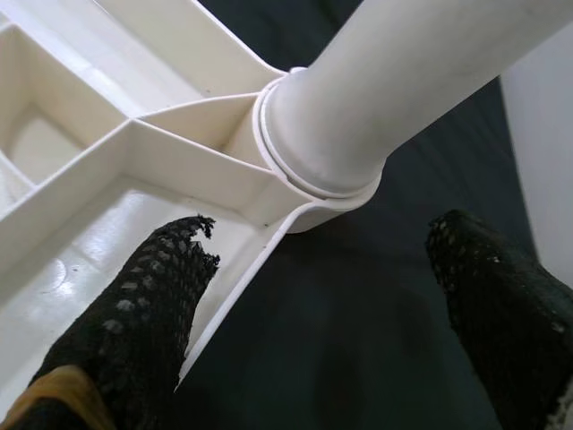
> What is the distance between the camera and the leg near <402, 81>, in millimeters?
Around 104 mm.
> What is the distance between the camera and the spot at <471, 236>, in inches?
About 3.2 in from the camera.
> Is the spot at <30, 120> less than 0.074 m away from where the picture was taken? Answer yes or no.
no
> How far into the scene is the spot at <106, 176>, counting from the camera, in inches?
About 5.6 in.
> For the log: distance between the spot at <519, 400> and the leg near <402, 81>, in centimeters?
About 8.2 cm.
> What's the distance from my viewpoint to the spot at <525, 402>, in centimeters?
6.4 cm, roughly.
